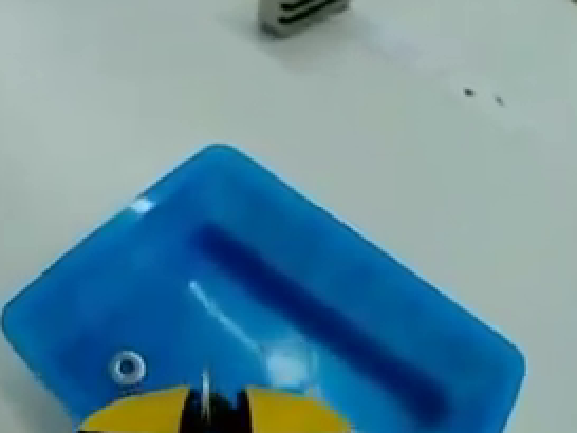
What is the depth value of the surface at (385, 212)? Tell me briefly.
261 millimeters.

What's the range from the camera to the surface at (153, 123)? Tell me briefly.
Looks like 266 millimeters.

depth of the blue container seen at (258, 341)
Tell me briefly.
It's 199 millimeters away.

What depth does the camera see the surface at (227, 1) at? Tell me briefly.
The camera is 373 millimeters from the surface at (227, 1).

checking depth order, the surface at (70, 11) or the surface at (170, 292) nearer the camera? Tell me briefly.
Pretty sure it's the surface at (170, 292).

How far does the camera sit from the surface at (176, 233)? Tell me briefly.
Approximately 203 millimeters.

